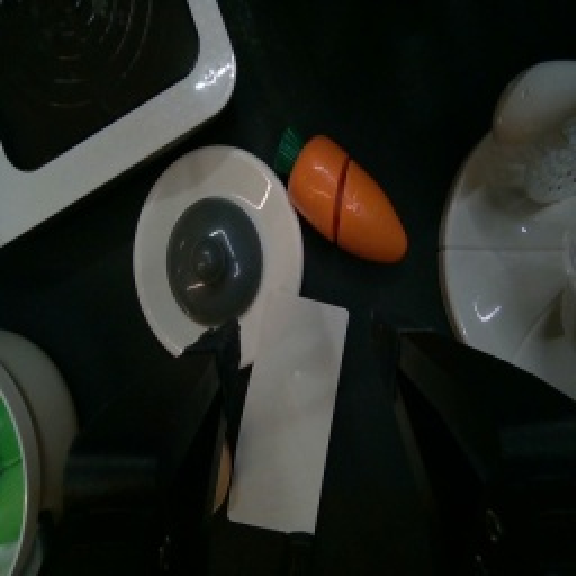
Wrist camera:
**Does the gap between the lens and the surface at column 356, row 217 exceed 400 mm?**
no

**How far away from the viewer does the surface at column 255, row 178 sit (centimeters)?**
25.3 cm from the camera.

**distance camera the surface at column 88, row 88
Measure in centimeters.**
Around 22.9 cm.

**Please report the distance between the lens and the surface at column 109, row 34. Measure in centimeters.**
Close to 22.6 cm.

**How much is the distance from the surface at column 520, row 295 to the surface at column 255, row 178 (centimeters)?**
Roughly 19.4 cm in a straight line.

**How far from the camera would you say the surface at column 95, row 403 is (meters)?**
Approximately 0.257 m.

